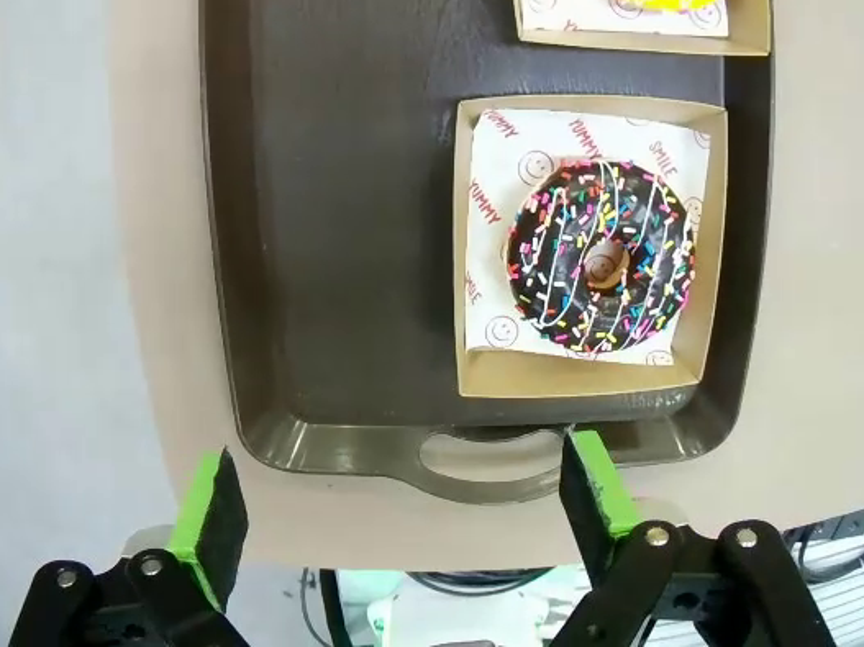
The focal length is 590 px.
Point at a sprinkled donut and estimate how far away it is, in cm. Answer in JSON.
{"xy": [587, 203], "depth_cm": 26.6}
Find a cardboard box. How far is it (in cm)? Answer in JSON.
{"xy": [489, 372], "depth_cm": 30.2}
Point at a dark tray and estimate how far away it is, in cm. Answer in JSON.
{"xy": [358, 9], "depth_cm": 28.1}
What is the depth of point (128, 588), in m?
0.09
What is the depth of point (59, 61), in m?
0.34
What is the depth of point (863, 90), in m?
0.28
